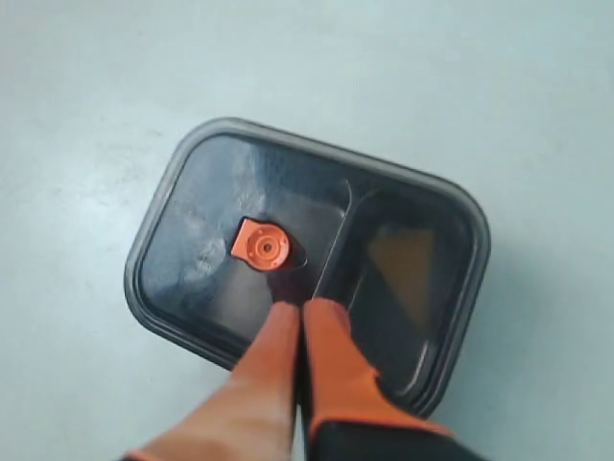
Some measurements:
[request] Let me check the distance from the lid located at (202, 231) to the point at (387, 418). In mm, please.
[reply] about 325 millimeters
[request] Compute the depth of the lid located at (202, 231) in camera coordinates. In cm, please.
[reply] about 38.1 centimeters
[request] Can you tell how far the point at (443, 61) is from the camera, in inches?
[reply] about 15.9 inches
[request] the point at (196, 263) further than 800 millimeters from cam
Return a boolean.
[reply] false
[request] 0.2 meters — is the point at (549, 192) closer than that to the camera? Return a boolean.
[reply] false
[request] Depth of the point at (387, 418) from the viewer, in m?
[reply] about 0.070 meters
